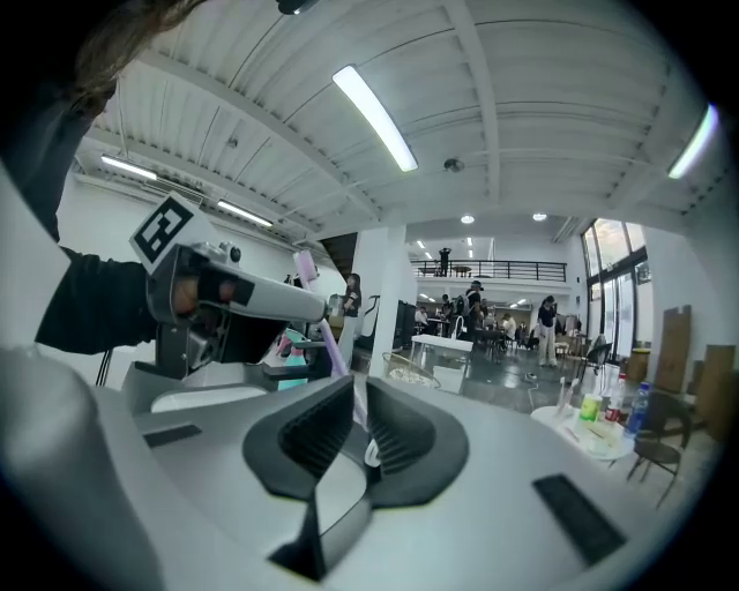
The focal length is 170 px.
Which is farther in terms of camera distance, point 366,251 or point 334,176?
point 366,251

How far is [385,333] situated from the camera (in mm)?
2589

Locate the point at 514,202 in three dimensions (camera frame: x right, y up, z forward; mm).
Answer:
(1977, 1204, 1697)

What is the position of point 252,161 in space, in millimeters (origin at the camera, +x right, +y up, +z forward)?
(-1528, 1846, 1811)

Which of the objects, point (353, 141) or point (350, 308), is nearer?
point (353, 141)

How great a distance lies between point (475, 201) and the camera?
2021 mm

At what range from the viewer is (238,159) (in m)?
1.748

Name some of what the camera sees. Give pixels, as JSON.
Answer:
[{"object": "toothbrush", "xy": [329, 341]}]

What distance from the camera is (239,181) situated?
2.233 m

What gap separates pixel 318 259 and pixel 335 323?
6.556ft

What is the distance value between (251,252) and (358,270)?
9.365 feet

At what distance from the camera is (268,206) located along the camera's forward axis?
281.6 cm

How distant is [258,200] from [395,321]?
3203mm

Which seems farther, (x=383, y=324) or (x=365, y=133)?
(x=383, y=324)

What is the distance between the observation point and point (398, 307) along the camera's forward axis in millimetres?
2991

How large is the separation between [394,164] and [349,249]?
2.205m

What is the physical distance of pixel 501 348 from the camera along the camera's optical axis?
3.898 meters

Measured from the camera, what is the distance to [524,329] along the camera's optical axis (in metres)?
4.222
